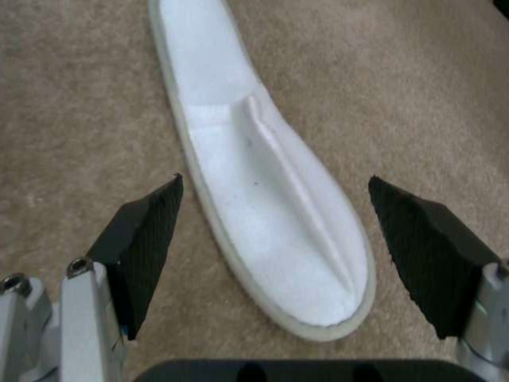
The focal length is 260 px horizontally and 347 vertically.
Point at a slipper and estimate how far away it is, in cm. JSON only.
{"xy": [290, 235], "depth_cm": 19.1}
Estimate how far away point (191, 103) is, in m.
0.210
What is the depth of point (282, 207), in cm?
19.6
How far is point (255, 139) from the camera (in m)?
0.204
